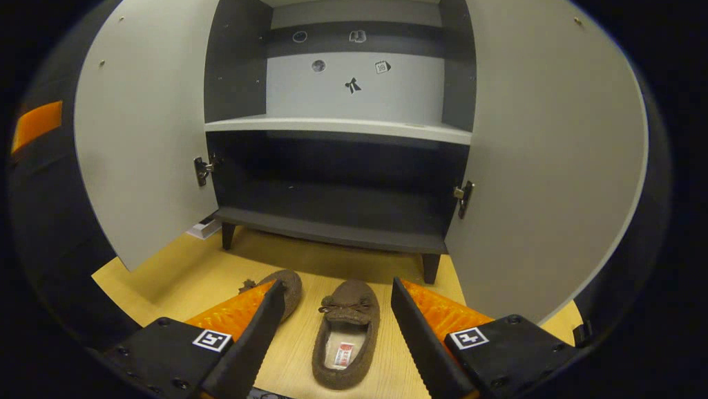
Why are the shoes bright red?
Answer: They aren't red; they're brown.
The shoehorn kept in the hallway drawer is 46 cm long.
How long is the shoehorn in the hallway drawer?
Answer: The shoehorn is 46 cm long.
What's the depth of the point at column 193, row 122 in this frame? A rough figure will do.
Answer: 29 cm.
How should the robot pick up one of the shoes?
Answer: Grip it gently by the edge of its opening or by the heel so the soft material isn't crushed.
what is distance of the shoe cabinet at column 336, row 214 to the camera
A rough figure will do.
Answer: 43 cm.
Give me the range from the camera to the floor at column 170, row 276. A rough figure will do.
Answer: 33 cm.
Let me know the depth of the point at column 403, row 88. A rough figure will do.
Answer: 49 cm.
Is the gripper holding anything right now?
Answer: No, the gripper's fingers are open and not holding anything.
